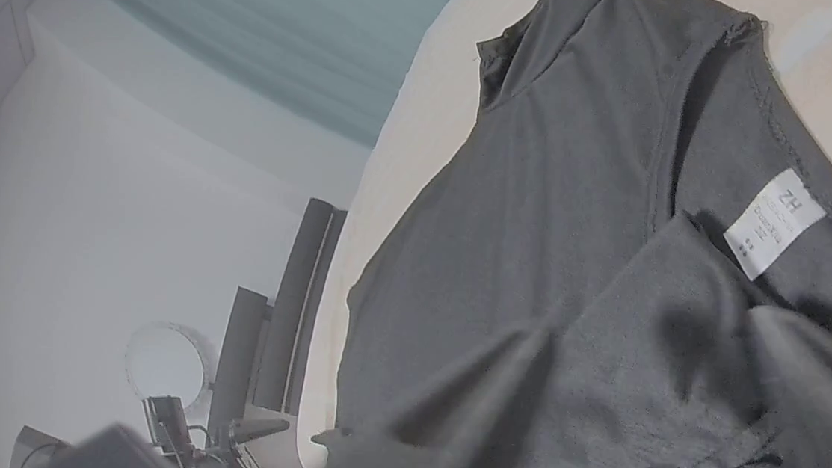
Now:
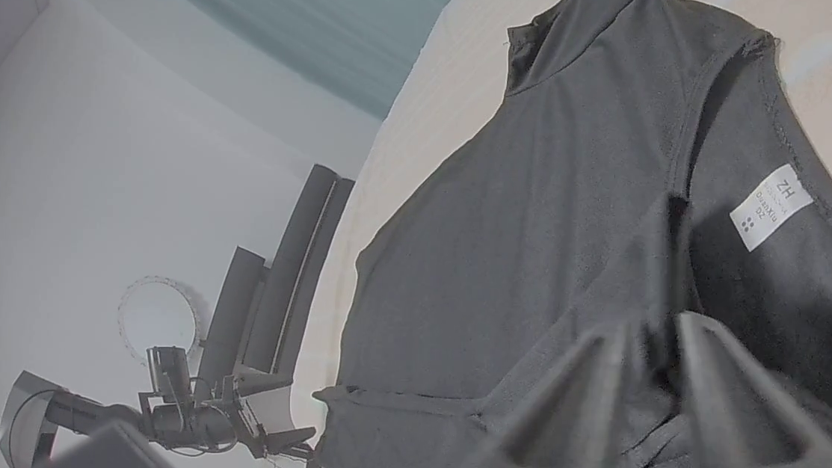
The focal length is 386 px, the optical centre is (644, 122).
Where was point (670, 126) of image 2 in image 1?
[648, 134]
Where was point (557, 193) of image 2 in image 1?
[531, 219]
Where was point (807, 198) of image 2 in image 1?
[818, 210]
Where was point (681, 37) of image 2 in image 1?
[654, 32]
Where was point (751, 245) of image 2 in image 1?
[752, 274]
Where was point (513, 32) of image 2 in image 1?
[483, 46]
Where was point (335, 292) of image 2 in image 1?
[331, 330]
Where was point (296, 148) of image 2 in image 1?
[290, 183]
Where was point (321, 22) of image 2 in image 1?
[305, 55]
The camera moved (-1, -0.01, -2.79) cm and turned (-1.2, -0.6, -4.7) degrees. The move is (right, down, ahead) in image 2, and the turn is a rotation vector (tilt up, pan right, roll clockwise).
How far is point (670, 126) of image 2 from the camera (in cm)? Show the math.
Same point in image 1: (648, 134)
Lens distortion: small
With the camera's turn undone = (648, 134) rotated by (1.2, 0.6, 4.7) degrees = (651, 126)
Disparity in x = 651 - 670 = -19 px
Pixels from centre = 651 - 644 = 7 px
Depth = (focal length × move right - pixels from centre × move ahead) / disparity = (386 × (-1) - 7 × (-2.79)) / (-19) = (-386 - (-19.53)) / (-19) = -366.47 / (-19) = 19.3 cm
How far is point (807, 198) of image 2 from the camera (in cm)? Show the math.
Same point in image 1: (818, 210)
Lens distortion: too large to triangulate
Estimated depth ≈ 13.2 cm
